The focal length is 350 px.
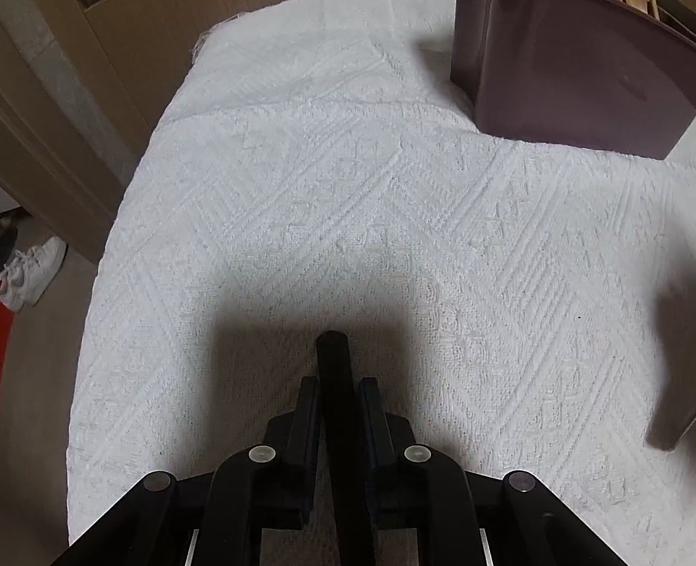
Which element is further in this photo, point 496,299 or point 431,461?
point 496,299

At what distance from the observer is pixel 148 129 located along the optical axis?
38.9 centimetres

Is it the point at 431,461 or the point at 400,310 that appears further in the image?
the point at 400,310

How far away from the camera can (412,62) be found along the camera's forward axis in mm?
199

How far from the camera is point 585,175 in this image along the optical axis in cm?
15.4

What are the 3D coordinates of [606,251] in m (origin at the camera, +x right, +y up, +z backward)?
(0.129, 0.017, -0.136)

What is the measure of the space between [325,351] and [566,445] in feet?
0.34

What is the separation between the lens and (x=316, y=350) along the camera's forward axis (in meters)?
0.13

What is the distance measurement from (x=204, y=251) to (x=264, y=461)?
0.10 metres

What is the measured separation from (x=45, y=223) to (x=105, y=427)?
18.46 inches

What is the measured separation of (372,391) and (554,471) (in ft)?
0.27

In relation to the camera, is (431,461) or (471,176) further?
(471,176)

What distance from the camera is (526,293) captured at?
130mm

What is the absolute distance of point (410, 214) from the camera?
0.484 ft

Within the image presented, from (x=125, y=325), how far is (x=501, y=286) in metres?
0.17

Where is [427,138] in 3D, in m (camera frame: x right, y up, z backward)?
(0.042, 0.076, -0.167)

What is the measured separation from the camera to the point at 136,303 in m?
0.14

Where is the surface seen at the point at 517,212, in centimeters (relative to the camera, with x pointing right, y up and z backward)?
(8.0, 3.4, -14.6)

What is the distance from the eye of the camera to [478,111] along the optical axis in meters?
0.16

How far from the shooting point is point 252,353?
12.7cm

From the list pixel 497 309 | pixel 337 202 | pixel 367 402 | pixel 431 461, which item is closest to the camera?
pixel 431 461

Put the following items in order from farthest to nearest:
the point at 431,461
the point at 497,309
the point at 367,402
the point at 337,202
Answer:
the point at 337,202, the point at 497,309, the point at 367,402, the point at 431,461

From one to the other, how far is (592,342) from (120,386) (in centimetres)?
20.7
